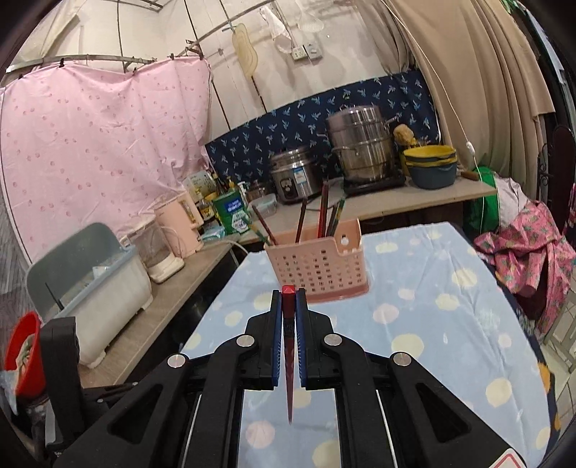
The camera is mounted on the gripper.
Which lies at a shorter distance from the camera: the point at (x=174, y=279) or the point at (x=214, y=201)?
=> point at (x=174, y=279)
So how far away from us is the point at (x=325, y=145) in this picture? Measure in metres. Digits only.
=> 1.183
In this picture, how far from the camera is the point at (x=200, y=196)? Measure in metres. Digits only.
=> 1.132
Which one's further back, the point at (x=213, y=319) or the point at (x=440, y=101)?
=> point at (x=440, y=101)
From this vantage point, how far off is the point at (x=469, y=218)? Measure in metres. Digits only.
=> 0.733
